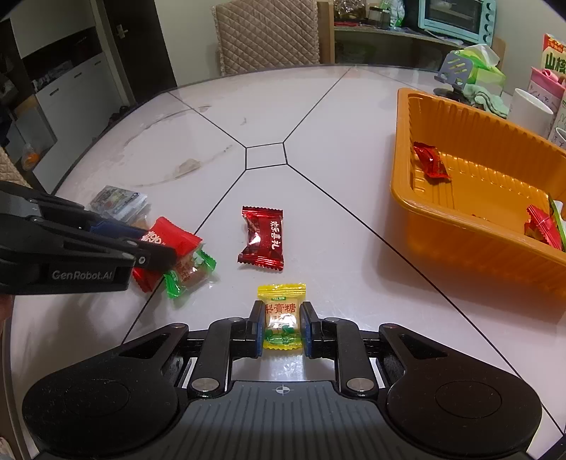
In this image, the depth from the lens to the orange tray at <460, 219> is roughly 5 inches.
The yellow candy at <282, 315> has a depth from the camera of 6 inches.
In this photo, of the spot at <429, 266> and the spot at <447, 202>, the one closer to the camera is the spot at <429, 266>.
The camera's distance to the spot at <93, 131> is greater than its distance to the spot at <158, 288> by 67 inches.
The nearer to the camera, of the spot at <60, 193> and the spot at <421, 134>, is the spot at <421, 134>.
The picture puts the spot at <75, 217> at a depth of 6 inches.
